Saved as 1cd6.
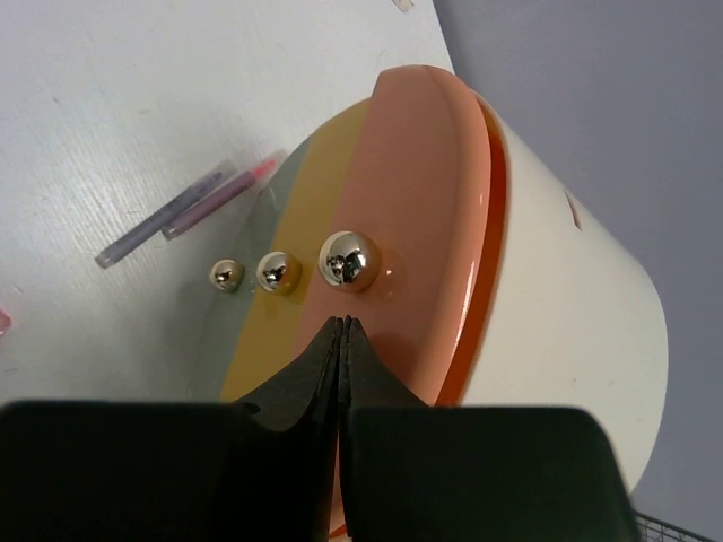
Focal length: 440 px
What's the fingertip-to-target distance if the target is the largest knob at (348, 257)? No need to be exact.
approx 24 mm
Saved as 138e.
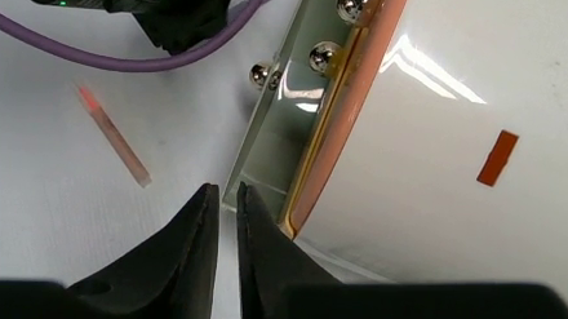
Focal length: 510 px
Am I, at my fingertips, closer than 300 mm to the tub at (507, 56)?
yes
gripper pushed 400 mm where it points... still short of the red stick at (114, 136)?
no
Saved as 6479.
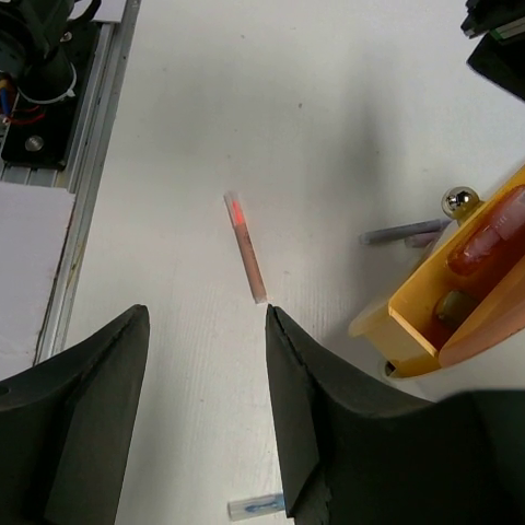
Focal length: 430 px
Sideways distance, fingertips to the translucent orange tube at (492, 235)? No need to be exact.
193 mm right, more or less.
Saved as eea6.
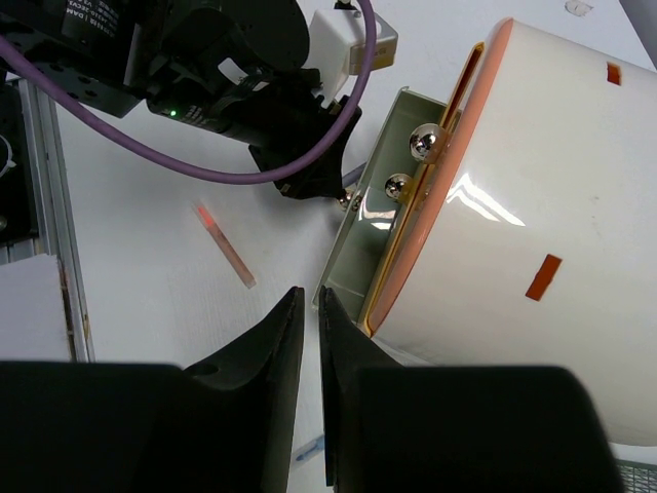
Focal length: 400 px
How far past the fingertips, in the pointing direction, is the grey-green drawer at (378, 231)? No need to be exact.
About 146 mm along the axis.
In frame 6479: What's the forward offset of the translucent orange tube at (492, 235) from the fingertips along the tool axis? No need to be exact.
Roughly 126 mm.
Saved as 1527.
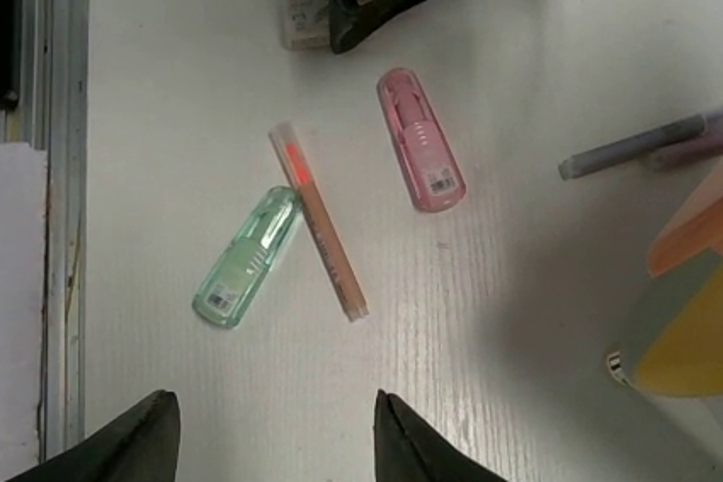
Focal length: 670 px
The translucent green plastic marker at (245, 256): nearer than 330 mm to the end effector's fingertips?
yes
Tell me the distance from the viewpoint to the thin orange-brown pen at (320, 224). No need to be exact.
Depth: 371 mm.
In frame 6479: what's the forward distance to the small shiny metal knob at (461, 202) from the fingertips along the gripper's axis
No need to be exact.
Approximately 134 mm.
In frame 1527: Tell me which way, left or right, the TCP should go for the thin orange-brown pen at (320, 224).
Should be right.
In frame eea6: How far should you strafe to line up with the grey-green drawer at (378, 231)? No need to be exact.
For the grey-green drawer at (378, 231): 47 mm right.
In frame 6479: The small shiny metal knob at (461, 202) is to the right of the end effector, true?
yes
